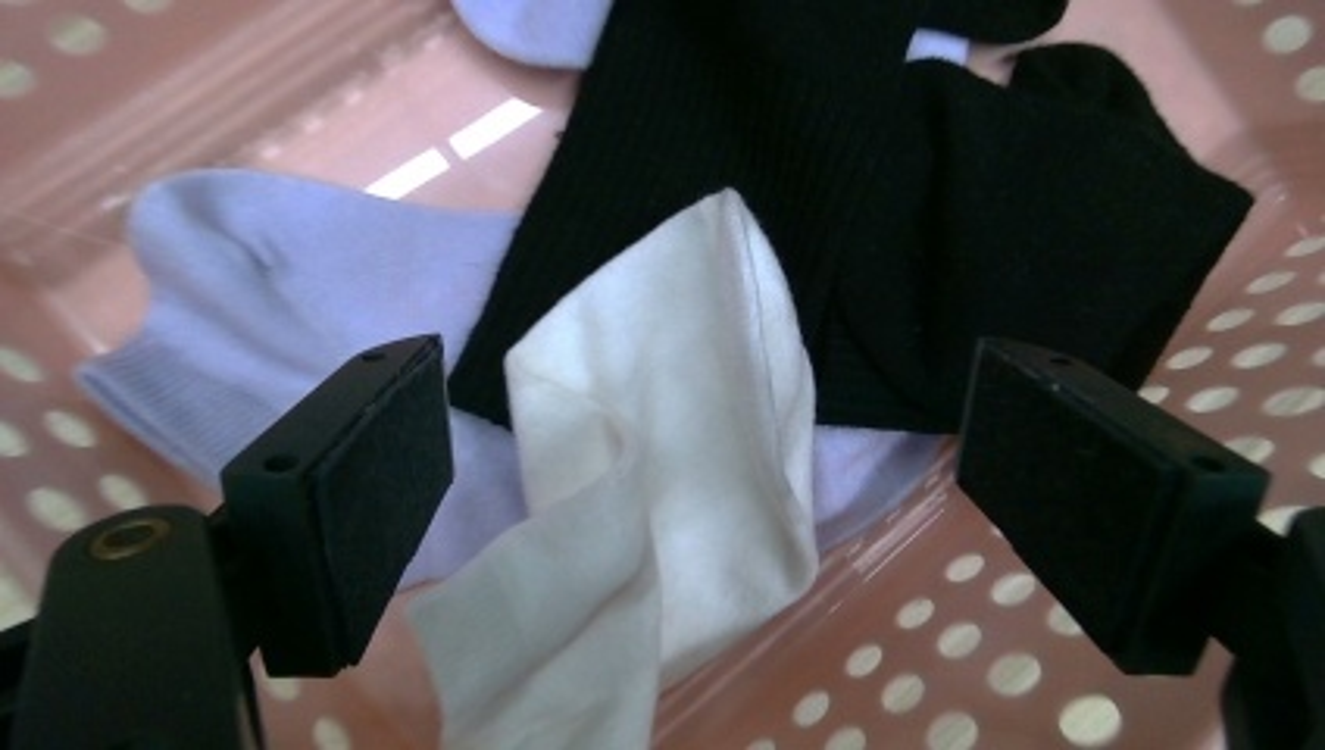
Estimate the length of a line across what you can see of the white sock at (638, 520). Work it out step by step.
True size ≈ 7.0 cm
Endpoints: (508, 387), (748, 633)
Size in the image = √((748 - 508)² + (633 - 387)²) = 344 px
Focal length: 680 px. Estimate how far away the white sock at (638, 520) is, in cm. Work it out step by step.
Distance from the camera = focal length · true size / size in the image = 680 · 7.0 / 344 = 13.8 cm
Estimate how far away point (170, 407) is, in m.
0.133
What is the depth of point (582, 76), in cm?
15.4
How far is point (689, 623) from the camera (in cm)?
13.6
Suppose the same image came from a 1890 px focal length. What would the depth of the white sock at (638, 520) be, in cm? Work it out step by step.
Distance from the camera = focal length · true size / size in the image = 1890 · 7.0 / 344 = 38.5 cm
